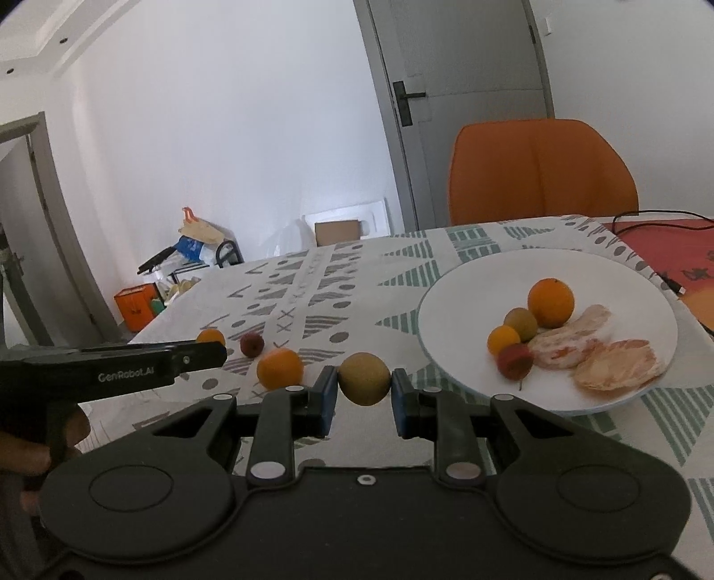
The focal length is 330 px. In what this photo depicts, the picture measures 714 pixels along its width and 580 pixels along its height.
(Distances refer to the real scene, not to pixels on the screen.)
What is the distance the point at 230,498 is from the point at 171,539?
0.014m

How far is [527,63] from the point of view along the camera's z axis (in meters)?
1.223

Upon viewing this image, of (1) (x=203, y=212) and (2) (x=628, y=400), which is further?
(1) (x=203, y=212)

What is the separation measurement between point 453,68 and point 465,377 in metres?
1.640

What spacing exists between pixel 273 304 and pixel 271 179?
4.972 feet

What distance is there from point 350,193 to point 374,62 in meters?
0.710

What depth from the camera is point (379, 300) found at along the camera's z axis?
1.149ft

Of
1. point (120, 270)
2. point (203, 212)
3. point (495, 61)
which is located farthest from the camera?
point (120, 270)

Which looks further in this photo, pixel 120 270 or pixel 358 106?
pixel 120 270

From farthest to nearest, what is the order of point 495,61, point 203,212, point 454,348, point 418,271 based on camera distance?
point 203,212, point 495,61, point 418,271, point 454,348

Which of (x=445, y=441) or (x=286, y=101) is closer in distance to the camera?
(x=445, y=441)

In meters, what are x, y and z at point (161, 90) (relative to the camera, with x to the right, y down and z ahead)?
(-1.270, -1.261, 1.476)

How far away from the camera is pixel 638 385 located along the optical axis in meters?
0.134

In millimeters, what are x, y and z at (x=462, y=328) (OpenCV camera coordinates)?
(75, 27, 256)

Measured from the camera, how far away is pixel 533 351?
8.39 inches

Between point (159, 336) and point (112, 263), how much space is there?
2514 mm

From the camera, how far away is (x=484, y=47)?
1227 mm

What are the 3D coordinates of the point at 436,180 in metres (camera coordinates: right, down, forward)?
(0.351, -0.578, 1.600)

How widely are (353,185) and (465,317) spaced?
60.45 inches

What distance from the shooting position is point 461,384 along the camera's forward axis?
0.582ft

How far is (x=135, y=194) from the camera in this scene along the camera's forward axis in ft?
6.006

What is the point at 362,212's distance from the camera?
1.716 metres

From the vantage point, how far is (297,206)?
1767 mm
